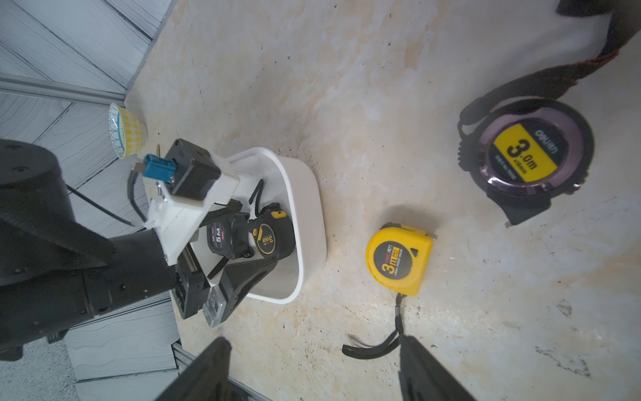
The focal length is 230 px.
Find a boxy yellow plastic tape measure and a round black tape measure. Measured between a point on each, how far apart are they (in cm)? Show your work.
Boxy yellow plastic tape measure: pixel (399, 247), depth ≈ 20.4 cm
Round black tape measure: pixel (526, 153), depth ≈ 13.7 cm
Difference in the image plane ≈ 8.2 cm
Depth difference = 20.4 − 13.7 = 6.7 cm
Total distance = √(difference in the image plane² + depth difference²) = √(8.2² + 6.7²) = 10.6 cm
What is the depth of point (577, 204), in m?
0.15
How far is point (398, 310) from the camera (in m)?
0.23
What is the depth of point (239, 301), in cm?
22.9
